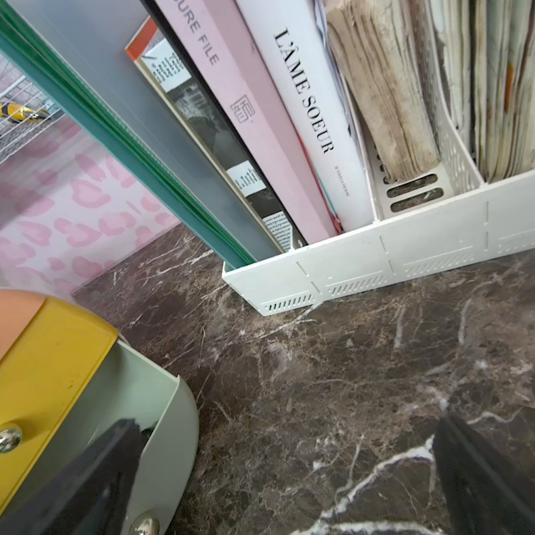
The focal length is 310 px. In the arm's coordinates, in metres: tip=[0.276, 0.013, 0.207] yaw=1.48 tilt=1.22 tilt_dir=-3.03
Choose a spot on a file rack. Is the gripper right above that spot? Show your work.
File rack: at (440, 252)
Spot straight below the gripper: (408, 499)
Gap right in the picture ≈ 0.077 m
Gap up in the picture ≈ 0.167 m
Picture right, in the arm's axes = (cos(yaw), sin(yaw)) = (cos(1.48), sin(1.48)) = (0.091, 0.996)
Picture up, in the arm's axes = (-sin(yaw), cos(yaw)) = (-0.996, 0.091)
Move = gap right · picture right + gap up · picture up = 0.077 · (0.091, 0.996) + 0.167 · (-0.996, 0.091) = (-0.159, 0.092) m
Goal = tip + move = (0.276, 0.013) + (-0.159, 0.092) = (0.117, 0.105) m
Length of the move = √((-0.159)² + 0.092²) = 0.184 m
Lined up (within 0.02 m)? 0.184 ≥ 0.02, so no
